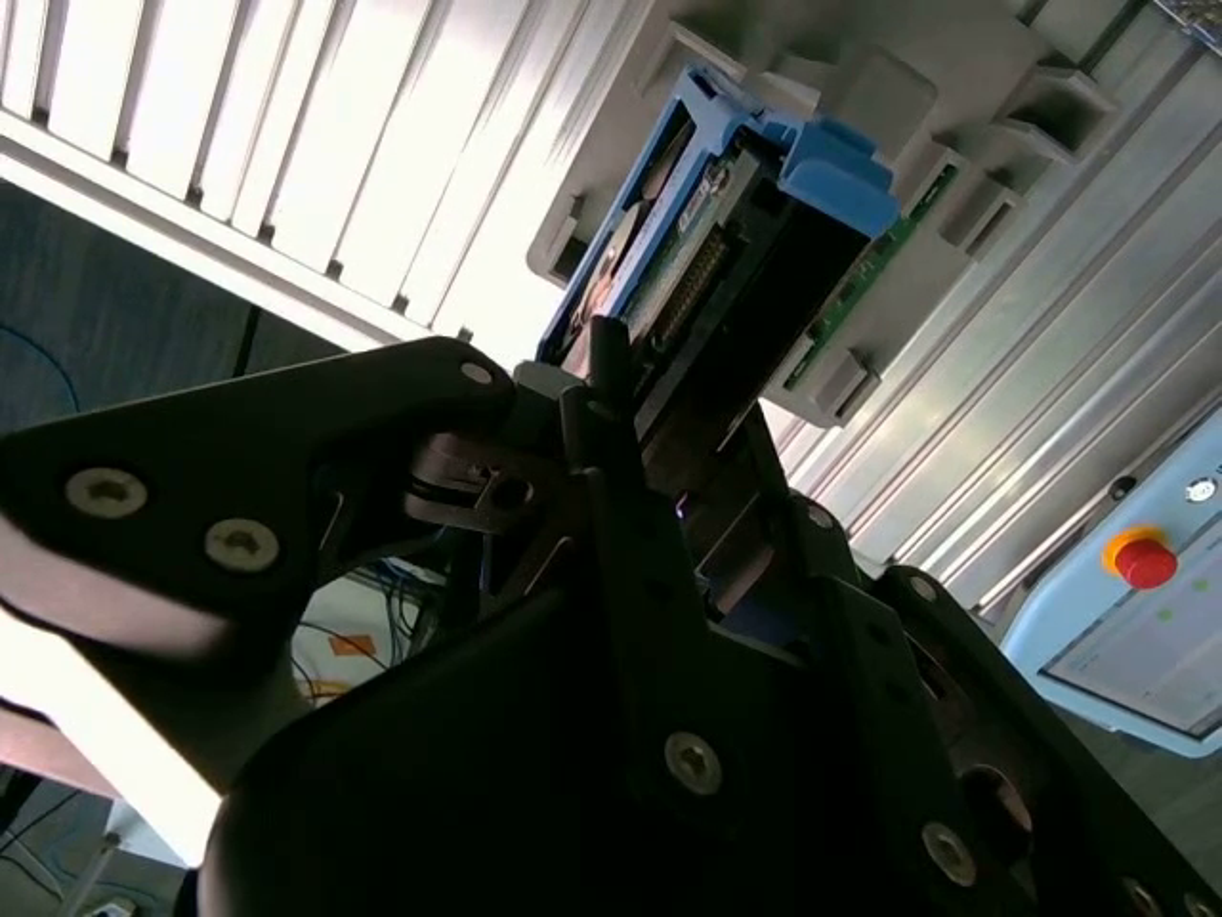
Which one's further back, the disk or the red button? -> The red button
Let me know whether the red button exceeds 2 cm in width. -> Yes
